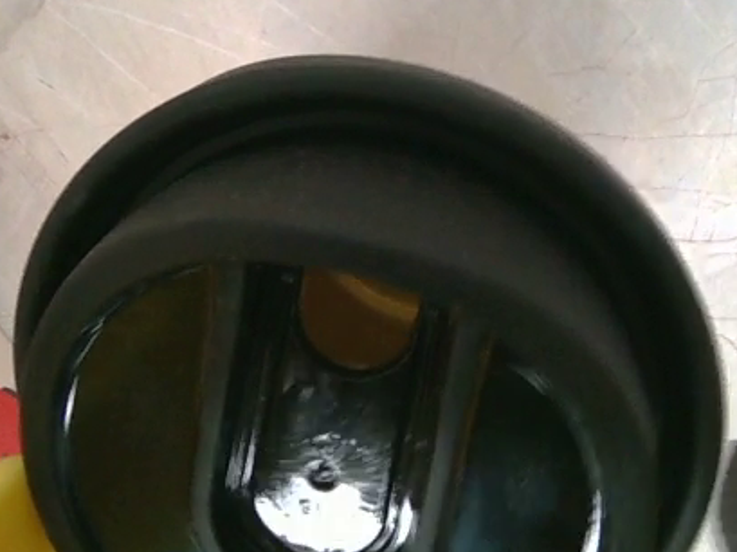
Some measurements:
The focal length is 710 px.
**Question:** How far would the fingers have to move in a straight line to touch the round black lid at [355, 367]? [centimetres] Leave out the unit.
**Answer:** 2.1

